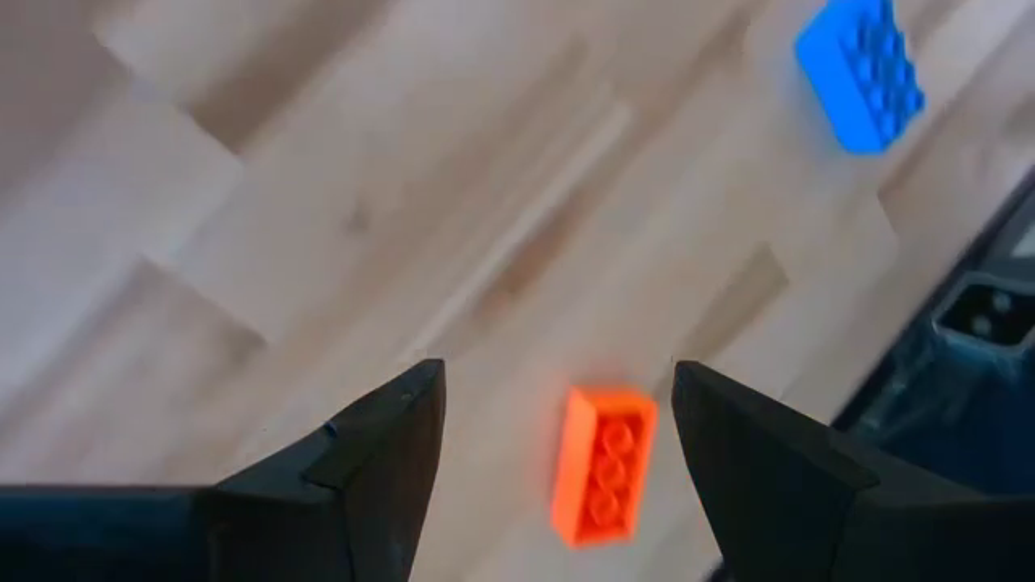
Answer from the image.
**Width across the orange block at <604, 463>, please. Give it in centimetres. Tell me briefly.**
The true width of the orange block at <604, 463> is 3.9 cm.

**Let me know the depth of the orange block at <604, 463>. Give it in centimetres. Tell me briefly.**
The z-distance from the camera to the orange block at <604, 463> is 22.5 cm.

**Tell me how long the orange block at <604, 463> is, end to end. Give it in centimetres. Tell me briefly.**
A ruler laid along the orange block at <604, 463> would read about 7.1 cm.

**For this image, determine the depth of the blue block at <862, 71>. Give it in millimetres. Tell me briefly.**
The camera sees the blue block at <862, 71> at a depth of 226 mm.

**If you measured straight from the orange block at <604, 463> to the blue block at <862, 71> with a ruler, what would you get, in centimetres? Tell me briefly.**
Straight-line distance, the orange block at <604, 463> to the blue block at <862, 71>: 20.5 cm.

